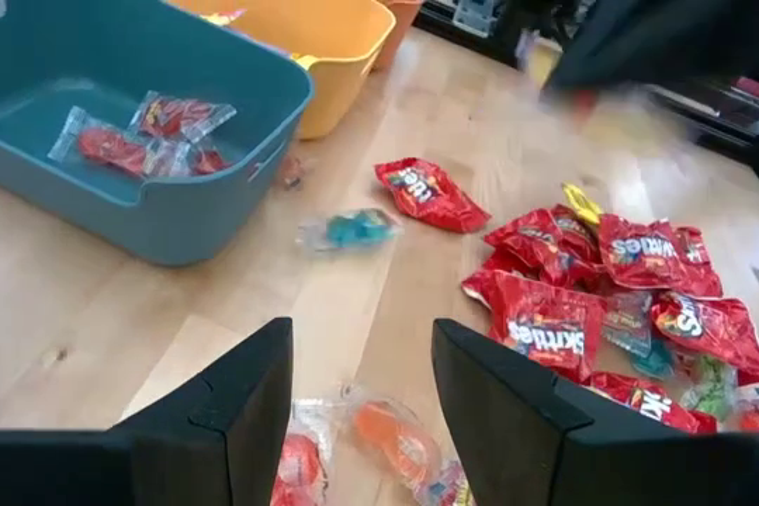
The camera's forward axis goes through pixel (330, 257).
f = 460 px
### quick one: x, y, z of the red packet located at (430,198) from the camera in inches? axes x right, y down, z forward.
(3.0, -1.7, 13.4)

